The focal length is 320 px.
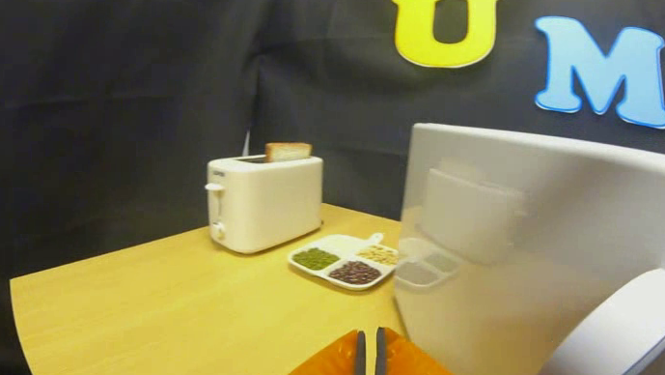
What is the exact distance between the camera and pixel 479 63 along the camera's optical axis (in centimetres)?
65.6

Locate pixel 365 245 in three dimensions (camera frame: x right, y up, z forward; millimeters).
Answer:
(56, -116, 540)

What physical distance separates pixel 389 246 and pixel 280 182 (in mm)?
238

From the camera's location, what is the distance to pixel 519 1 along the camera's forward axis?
22.56 inches

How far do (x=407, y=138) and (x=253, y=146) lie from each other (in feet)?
1.645

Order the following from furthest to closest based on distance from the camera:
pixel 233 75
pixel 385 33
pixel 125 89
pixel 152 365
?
pixel 233 75
pixel 385 33
pixel 125 89
pixel 152 365

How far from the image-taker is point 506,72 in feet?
2.039

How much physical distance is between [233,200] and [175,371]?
0.303 m

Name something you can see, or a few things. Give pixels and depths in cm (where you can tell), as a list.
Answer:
- wooden table [155,331]: 27.6 cm
- microwave [580,234]
- white toaster [262,203]: 49.1 cm

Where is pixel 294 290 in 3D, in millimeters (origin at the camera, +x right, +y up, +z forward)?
(-53, -155, 400)

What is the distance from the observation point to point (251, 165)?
485mm

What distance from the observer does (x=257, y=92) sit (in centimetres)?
98.3

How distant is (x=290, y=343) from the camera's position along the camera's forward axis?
0.287m

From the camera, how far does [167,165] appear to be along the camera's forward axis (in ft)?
2.630

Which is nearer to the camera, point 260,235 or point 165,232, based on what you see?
point 260,235

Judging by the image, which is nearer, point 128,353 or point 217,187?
point 128,353

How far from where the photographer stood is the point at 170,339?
0.266 meters

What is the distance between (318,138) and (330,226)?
35.5cm
